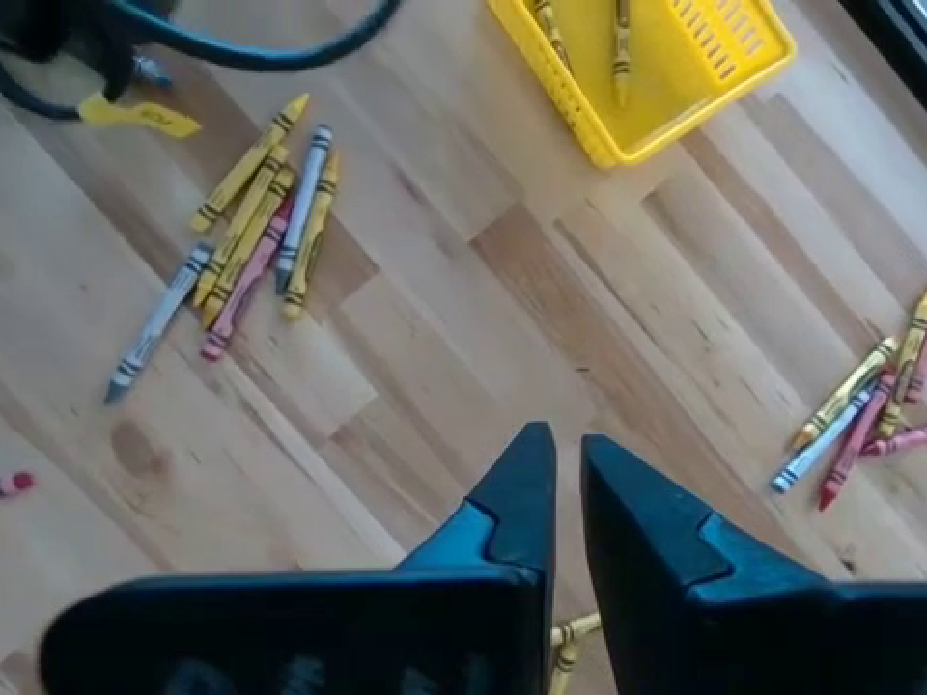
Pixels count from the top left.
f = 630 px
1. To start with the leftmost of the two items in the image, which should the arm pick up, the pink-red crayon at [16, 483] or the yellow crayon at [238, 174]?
the pink-red crayon
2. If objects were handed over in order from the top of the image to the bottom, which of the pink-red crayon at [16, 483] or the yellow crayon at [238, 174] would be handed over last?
the pink-red crayon
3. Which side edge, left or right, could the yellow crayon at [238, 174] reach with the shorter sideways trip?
left
